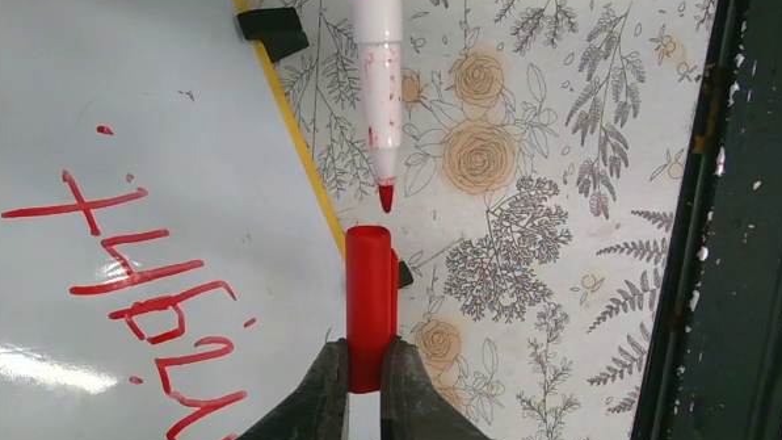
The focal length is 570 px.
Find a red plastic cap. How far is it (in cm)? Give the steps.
Pixel: (370, 293)
Edges: (373, 225), (373, 392)
Size in the image = 392 - 225 = 167 px
Physical size ≈ 3.9 cm
Distance from the camera = focal length · physical size / size in the image = 570 · 3.9 / 167 = 13.3 cm
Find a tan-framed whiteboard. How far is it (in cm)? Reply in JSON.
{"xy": [20, 70], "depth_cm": 22.0}
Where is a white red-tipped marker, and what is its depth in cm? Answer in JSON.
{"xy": [379, 70], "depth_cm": 11.1}
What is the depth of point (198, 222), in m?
0.25
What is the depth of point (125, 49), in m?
0.25
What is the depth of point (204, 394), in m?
0.24
